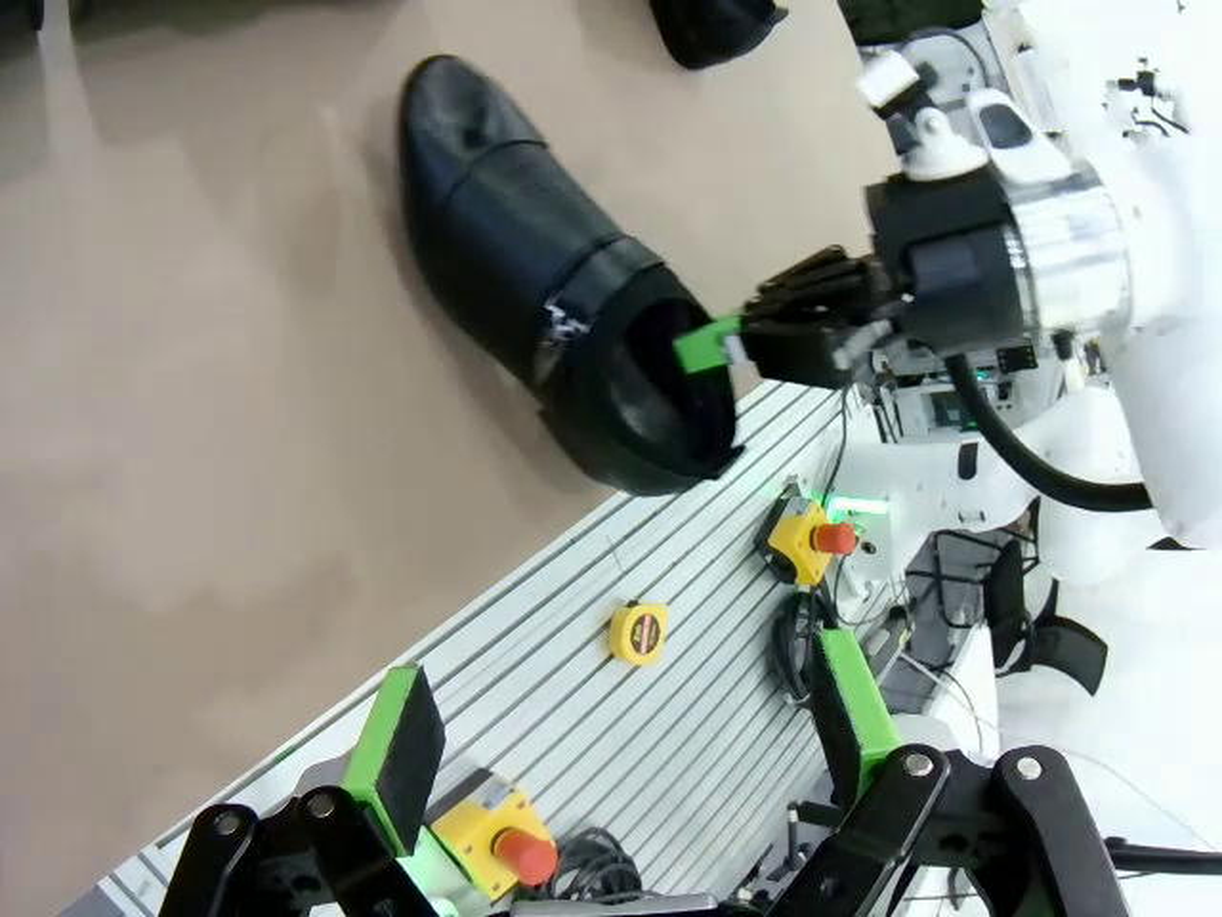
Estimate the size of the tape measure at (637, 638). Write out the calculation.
True size ≈ 6.1 cm
Endpoints: (637, 602), (637, 665)
Size in pixels = 665 − 602 = 63 px
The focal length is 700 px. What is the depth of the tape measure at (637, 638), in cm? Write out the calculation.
Depth = focal length × true size / size in pixels = 700 × 6.1 / 63 = 67.8 cm
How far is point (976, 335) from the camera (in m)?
0.29
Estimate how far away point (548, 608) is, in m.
0.60
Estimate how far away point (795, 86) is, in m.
0.66
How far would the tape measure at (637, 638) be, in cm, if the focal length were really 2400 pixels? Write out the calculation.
Depth = focal length × true size / size in pixels = 2400 × 6.1 / 63 = 232.4 cm
